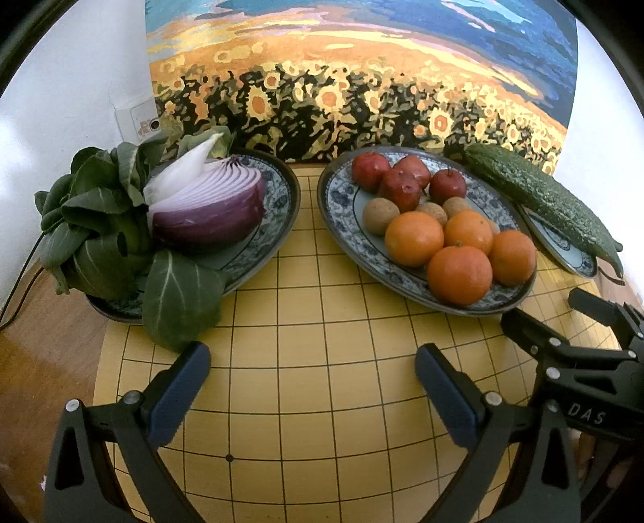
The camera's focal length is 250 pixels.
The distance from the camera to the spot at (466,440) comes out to two inches.
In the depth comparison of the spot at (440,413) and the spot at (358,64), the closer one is the spot at (440,413).
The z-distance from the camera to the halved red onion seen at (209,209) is four inches.
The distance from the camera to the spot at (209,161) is five inches.
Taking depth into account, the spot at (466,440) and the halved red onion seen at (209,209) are five inches apart.
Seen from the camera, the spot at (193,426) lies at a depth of four inches.
